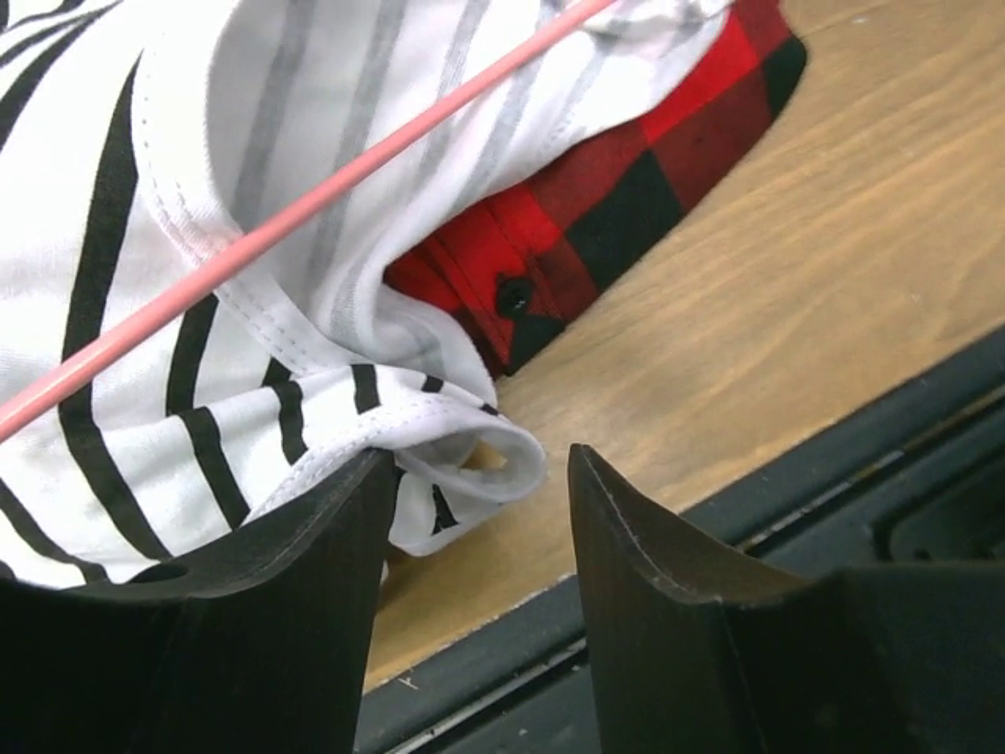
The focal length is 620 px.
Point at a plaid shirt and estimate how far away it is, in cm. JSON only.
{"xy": [518, 266], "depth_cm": 17.0}
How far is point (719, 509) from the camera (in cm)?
21.6
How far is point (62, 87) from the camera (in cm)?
11.1
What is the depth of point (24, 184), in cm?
11.1
